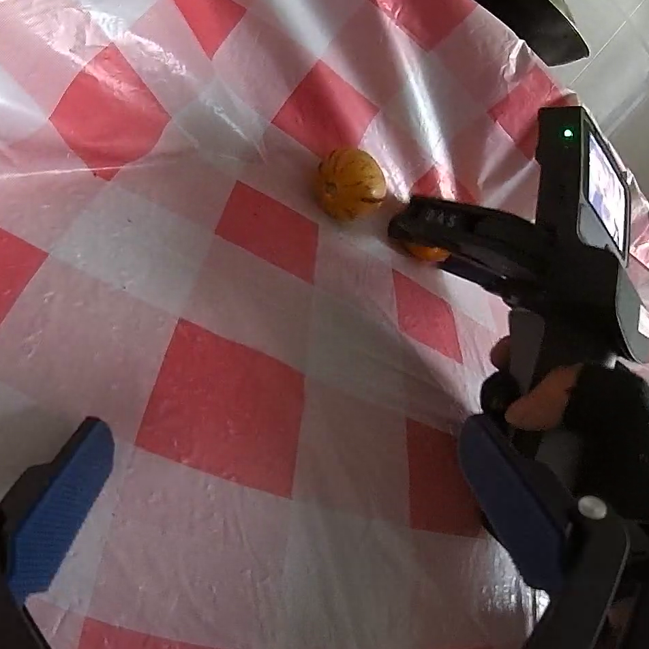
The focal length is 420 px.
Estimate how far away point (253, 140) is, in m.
0.250
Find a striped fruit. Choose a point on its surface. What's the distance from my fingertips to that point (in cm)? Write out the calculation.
Where the fingertips would meet: at (287, 411), depth ≈ 13.1 cm
Striped fruit: at (351, 183), depth ≈ 24.2 cm
Ahead = object depth - fingertip depth = 24.2 - 13.1 = 11.1 cm
Right of the fingertips ≈ 3.8 cm
Down from the fingertips ≈ -10.6 cm
Distance = sqrt(ahead^2 + right^2 + down^2) = sqrt(11.1^2 + 3.8^2 + (-10.6)^2) = 15.8 cm
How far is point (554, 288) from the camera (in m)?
0.143
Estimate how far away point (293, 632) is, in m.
0.102
